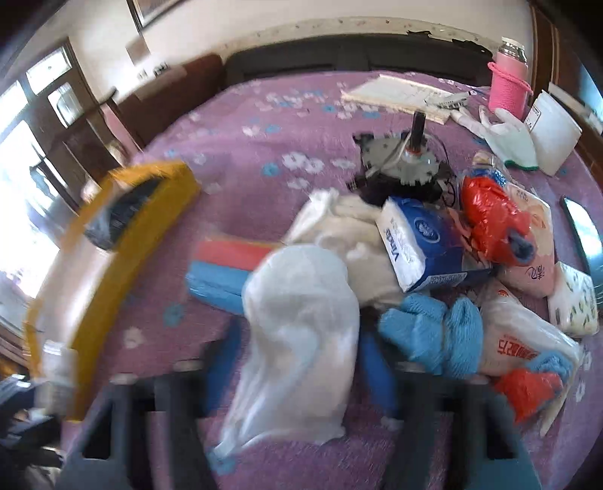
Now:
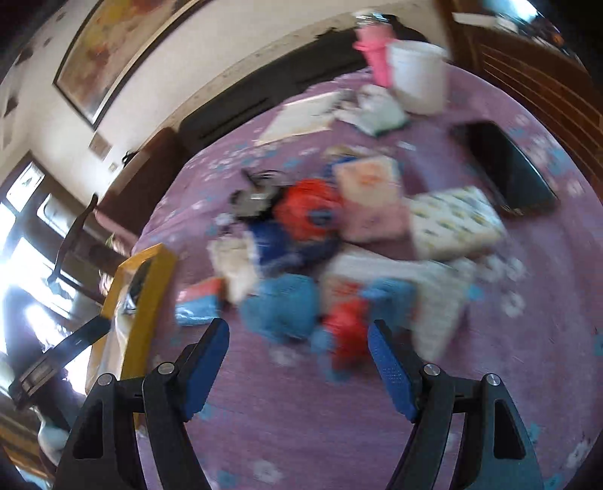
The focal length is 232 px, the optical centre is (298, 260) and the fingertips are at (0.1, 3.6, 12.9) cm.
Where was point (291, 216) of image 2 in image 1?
[483, 222]
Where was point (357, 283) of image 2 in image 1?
[527, 345]
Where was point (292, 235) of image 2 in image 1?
[467, 244]
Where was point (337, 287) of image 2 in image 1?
[501, 339]
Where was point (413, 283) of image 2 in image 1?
[574, 364]
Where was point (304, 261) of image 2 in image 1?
[460, 285]
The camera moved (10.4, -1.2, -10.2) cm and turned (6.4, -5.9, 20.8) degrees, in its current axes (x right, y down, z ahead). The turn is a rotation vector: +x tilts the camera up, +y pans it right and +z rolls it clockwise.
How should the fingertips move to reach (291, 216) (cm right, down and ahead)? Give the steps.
In image 1: (483, 222)
Lens distortion: too large to triangulate
Estimated depth ≈ 18.7 cm
Right of the camera = (x - centre x) × depth / focal length = (291 - 298) × 18.7 / 232 = -0.6 cm
Down from the camera = (y - centre y) × depth / focal length = (216 - 260) × 18.7 / 232 = -3.5 cm
Offset = (right, down, depth) - fingertips = (-0.6, -3.5, 18.7) - (0.1, 3.6, 12.9) = (-0.7, -7.1, 5.8) cm
Between the fingers? no
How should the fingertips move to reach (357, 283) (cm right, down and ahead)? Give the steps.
In image 1: (527, 345)
Lens distortion: too large to triangulate
Estimated depth ≈ 16.2 cm
Right of the camera ≈ 4.3 cm
Down from the camera ≈ 1.7 cm
Offset = (right, down, depth) - fingertips = (4.3, 1.7, 16.2) - (0.1, 3.6, 12.9) = (4.2, -1.9, 3.3) cm
Between the fingers? no
